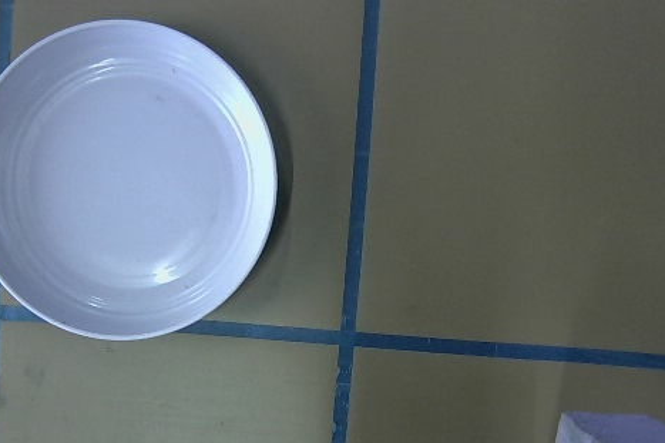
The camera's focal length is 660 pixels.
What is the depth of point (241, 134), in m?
0.421
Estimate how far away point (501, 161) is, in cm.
42.5
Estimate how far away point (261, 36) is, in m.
0.426
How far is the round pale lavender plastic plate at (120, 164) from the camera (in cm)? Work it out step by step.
Real span: about 19.7 cm
Edges: (119, 20), (119, 338)
Span in pixels = 338 - 20 = 318 px
Distance from the camera = focal length * real span / span in pixels = 660 * 19.7 / 318 = 40.9 cm
